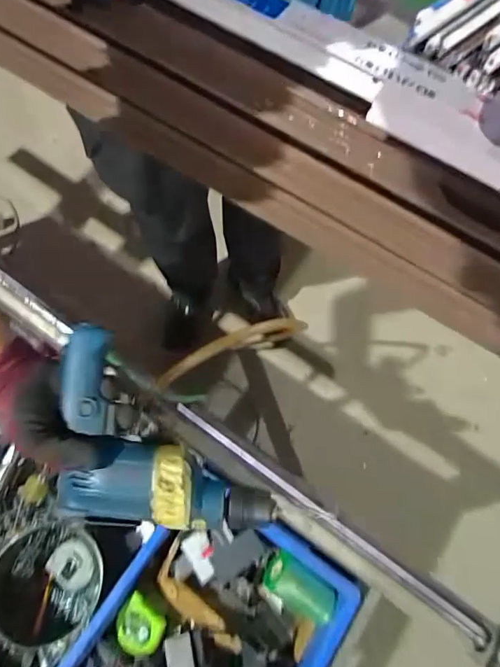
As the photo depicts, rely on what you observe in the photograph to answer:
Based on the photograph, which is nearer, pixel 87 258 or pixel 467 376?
pixel 467 376

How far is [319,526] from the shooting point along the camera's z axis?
528 millimetres

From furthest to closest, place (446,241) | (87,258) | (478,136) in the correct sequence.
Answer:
(87,258)
(446,241)
(478,136)

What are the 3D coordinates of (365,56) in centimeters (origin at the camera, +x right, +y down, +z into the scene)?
(7.9, -19.0, 30.8)

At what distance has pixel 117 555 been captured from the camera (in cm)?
67.1

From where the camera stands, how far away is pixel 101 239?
1.389m

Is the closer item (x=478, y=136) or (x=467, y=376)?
(x=478, y=136)

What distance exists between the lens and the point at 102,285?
146.8cm

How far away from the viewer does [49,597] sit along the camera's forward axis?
604 millimetres

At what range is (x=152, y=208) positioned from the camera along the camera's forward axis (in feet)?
2.279

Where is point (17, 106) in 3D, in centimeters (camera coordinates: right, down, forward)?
(-81.4, -79.6, 150.2)

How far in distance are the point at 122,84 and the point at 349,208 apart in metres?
0.267

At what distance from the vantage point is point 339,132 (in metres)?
0.363

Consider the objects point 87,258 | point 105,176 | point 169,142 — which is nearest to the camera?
point 169,142

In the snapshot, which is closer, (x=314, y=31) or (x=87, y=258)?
(x=314, y=31)

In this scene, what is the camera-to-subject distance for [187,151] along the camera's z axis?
48.2cm

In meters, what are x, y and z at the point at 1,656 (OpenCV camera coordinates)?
(-0.351, 0.454, 0.605)

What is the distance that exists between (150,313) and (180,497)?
3.764ft

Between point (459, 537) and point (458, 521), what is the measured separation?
0.037m

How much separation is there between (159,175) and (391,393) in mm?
949

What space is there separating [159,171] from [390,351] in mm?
938

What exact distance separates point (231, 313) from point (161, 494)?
97.8 centimetres

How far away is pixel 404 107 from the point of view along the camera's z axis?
30.6 cm
